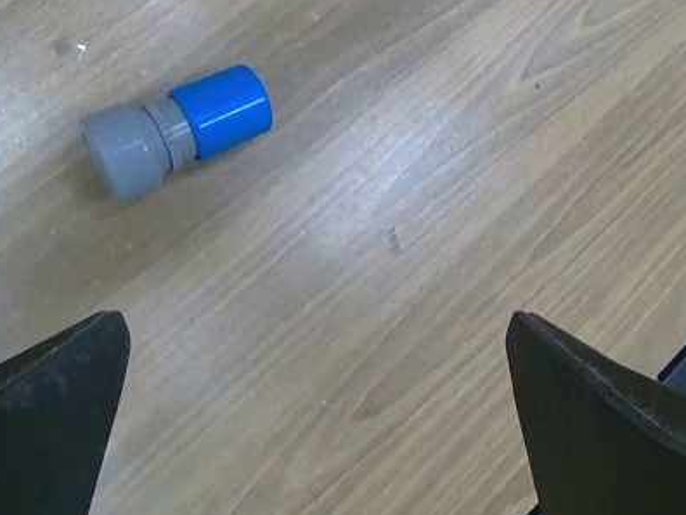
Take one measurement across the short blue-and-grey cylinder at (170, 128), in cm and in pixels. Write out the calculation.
Real span ≈ 6.6 cm
Endpoints: (95, 167), (262, 83)
Span in the image = √((262 - 95)² + (167 - 83)²) = 187 px
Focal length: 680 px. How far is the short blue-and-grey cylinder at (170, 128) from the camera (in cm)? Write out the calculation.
Depth = focal length · real span / span in the image = 680 · 6.6 / 187 = 24.0 cm
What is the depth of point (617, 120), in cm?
34.7
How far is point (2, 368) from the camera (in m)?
0.109
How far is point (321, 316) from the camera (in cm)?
29.3
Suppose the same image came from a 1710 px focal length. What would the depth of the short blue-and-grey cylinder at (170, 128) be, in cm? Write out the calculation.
Depth = focal length · real span / span in the image = 1710 · 6.6 / 187 = 60.4 cm
